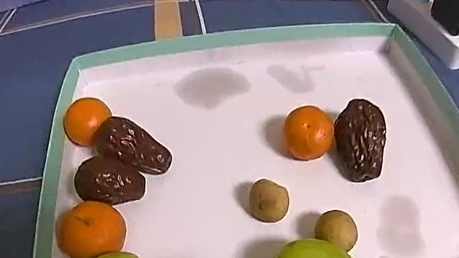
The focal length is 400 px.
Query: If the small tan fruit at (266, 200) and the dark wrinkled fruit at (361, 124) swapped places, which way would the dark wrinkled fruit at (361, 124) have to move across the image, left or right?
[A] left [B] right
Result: A
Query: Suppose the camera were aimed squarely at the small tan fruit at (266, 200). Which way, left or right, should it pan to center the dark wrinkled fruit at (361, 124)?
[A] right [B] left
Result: A
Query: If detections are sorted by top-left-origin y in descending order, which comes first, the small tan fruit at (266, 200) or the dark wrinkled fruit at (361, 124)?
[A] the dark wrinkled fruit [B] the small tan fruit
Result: B
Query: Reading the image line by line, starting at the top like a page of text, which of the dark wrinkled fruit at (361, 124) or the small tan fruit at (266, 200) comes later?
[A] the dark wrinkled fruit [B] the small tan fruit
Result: B
